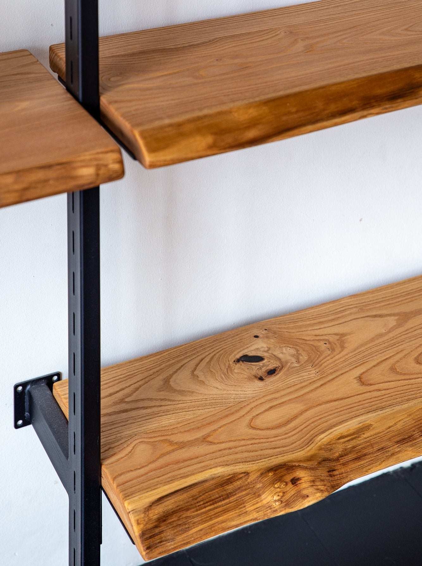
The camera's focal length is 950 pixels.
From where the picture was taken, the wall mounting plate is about 147 centimetres away.
